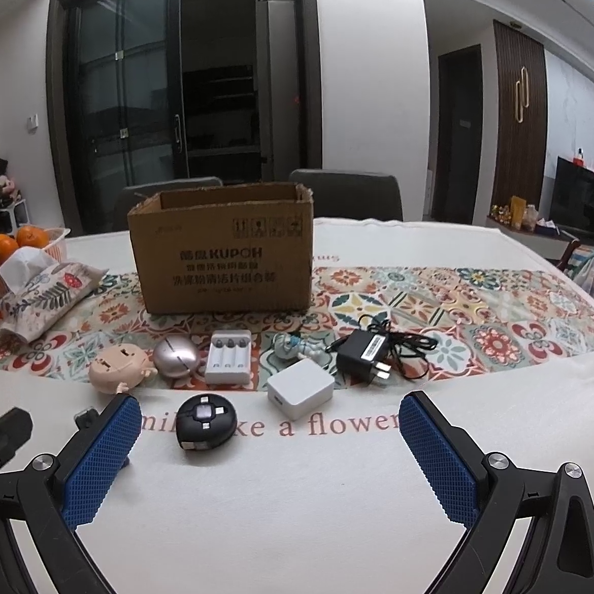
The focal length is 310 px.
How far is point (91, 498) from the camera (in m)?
0.066
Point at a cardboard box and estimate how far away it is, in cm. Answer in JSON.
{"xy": [211, 250], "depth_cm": 36.6}
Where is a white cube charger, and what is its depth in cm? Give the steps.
Position in the image: (299, 389)
Opposite edges: (289, 366), (313, 411)
Size in the image = √((313 - 289)² + (411 - 366)²) = 51 px
True size ≈ 4.8 cm
Depth = focal length × true size / size in the image = 310 × 4.8 / 51 = 29.2 cm
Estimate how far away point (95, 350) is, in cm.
36.4
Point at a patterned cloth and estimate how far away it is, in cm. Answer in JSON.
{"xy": [491, 320], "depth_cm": 38.1}
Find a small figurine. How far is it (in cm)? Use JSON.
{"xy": [118, 368], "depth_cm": 28.1}
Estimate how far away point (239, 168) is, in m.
1.788
